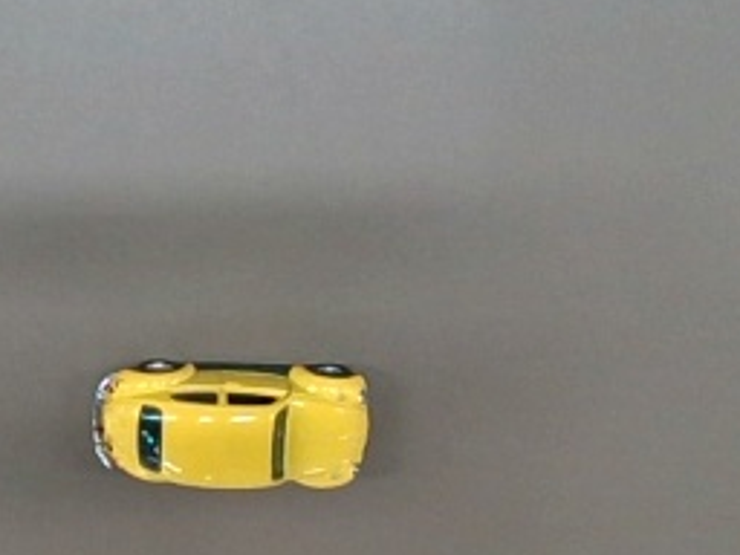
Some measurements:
Before I go further, how long is the yellow beetle car at <174, 423>?
(1) 106 mm (2) 60 mm

(1)

The yellow beetle car at <174, 423> width?
(1) 74 mm (2) 29 mm (3) 47 mm

(3)

the depth at the yellow beetle car at <174, 423>?
(1) 424 mm (2) 255 mm

(1)

